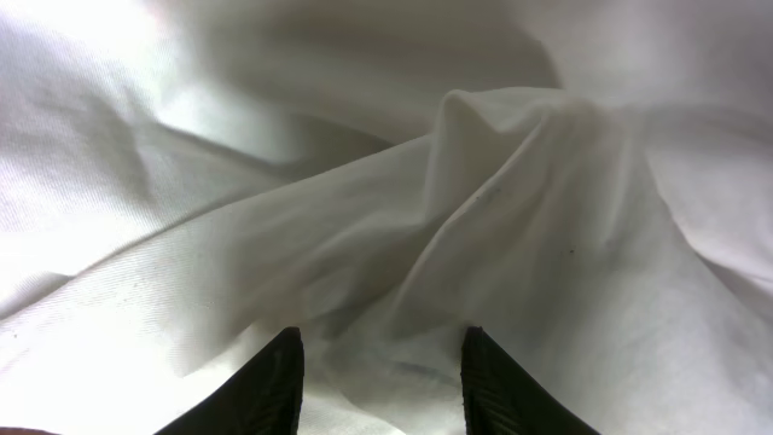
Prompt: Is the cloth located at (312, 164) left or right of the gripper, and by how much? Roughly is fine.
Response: left: 21 mm

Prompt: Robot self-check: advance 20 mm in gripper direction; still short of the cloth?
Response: yep

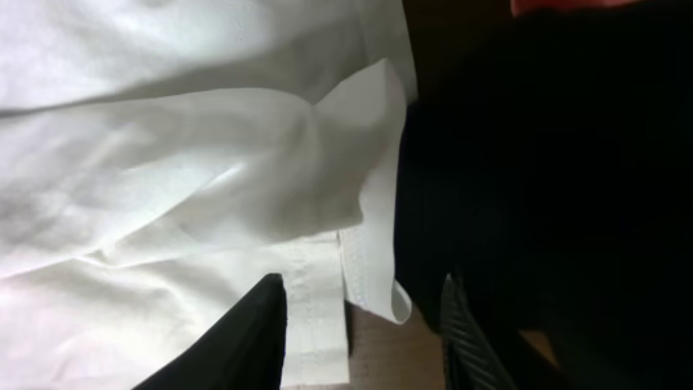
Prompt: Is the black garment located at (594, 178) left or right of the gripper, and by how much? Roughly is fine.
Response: right: 70 mm

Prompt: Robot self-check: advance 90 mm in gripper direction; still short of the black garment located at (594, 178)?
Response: nope

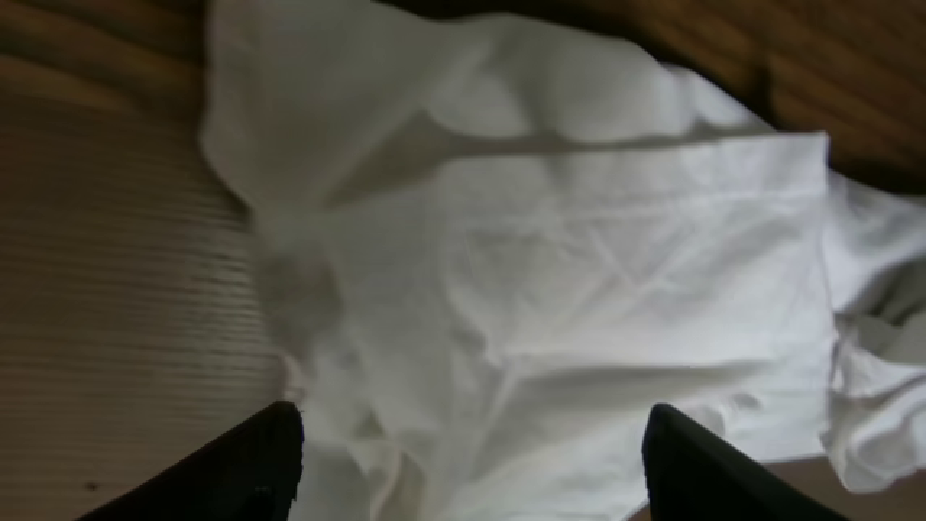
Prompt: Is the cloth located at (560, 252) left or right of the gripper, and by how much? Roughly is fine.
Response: right: 35 mm

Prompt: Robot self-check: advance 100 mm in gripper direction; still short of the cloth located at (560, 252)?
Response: nope

